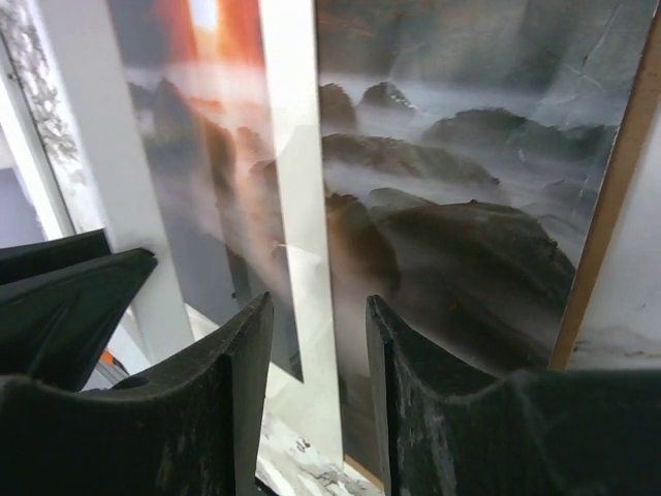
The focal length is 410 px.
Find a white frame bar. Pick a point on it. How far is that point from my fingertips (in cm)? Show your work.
Where the fingertips would meet: at (317, 304), depth ≈ 14.9 cm
White frame bar: at (76, 33), depth ≈ 15.6 cm
Forward = object depth - fingertip depth = 15.6 - 14.9 = 0.7 cm
Right of the fingertips ≈ -9.4 cm
Down from the fingertips ≈ -10.4 cm
Distance = √(forward² + right² + down²) = √(0.7² + (-9.4)² + (-10.4)²) = 14.0 cm
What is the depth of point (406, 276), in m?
0.140
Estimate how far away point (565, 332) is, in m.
0.111
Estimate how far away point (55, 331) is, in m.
0.180
